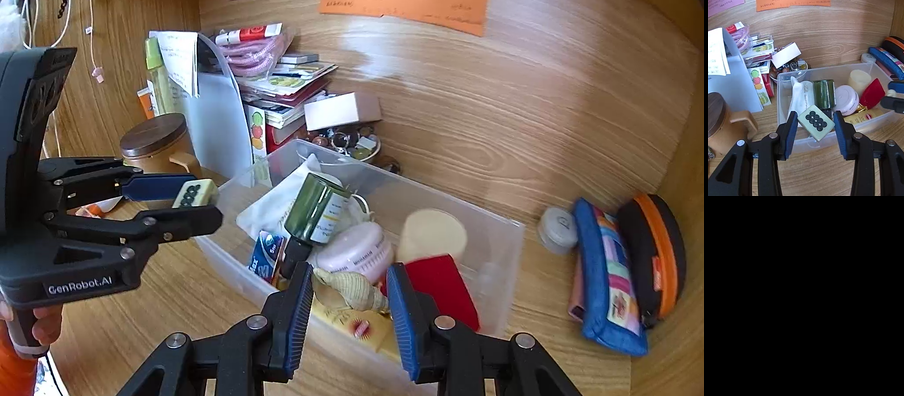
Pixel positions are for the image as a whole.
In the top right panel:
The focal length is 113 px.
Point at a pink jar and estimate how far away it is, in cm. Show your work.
Position in the image: (846, 97)
Opposite edges: (845, 116), (848, 85)
Size in the image = sqrt((848 - 845)**2 + (116 - 85)**2) = 31 px
Physical size ~ 6.2 cm
Distance = focal length * physical size / size in the image = 113 * 6.2 / 31 = 22.6 cm
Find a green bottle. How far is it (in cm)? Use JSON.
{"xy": [823, 93], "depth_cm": 20.0}
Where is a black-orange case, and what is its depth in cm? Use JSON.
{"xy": [900, 49], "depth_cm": 32.2}
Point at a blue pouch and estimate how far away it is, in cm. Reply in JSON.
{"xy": [892, 63], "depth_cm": 33.1}
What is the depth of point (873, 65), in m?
0.283
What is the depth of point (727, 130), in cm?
11.7
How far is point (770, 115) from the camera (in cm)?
24.6
